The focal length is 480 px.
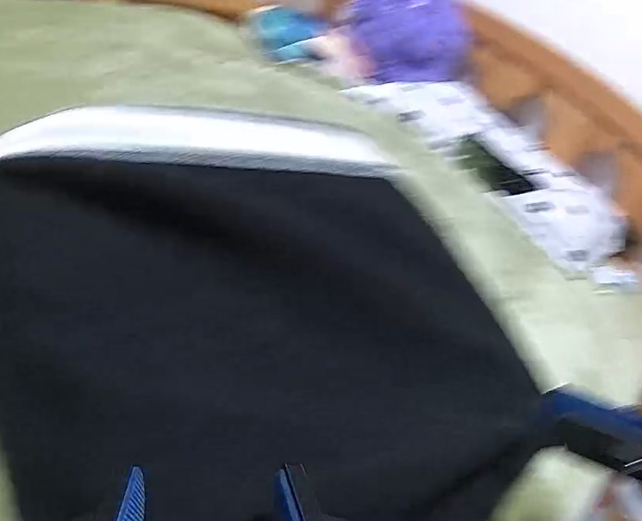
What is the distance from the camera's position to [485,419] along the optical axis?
0.786 ft

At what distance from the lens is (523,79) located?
121.0 centimetres

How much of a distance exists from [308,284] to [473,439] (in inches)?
4.51

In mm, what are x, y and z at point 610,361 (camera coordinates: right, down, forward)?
(427, 116, 598)

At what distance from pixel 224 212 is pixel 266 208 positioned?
0.03m

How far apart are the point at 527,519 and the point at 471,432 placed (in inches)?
4.88

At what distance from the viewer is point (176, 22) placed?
0.97 metres

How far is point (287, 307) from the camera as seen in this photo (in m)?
0.23

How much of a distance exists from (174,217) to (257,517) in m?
0.15

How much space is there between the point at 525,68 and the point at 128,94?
110.1 cm

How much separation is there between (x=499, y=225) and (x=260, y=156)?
24.06 inches

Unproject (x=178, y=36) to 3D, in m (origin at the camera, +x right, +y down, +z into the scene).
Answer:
(-0.260, -0.477, 0.894)

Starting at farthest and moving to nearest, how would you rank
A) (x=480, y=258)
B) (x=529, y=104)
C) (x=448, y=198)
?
(x=529, y=104) > (x=448, y=198) > (x=480, y=258)

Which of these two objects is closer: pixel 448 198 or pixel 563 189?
pixel 448 198

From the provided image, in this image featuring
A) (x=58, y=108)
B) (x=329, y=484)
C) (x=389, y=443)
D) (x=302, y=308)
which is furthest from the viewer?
(x=58, y=108)

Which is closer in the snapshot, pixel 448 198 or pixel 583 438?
pixel 583 438

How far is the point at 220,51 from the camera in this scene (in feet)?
3.03

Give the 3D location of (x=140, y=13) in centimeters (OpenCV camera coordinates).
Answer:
(-35.7, -57.3, 92.8)

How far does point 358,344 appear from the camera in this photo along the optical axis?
9.41 inches

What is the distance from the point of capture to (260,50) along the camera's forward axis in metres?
1.05

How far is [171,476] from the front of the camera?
13.5cm

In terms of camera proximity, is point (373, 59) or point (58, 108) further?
point (373, 59)

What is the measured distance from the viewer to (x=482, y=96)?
1.31 metres
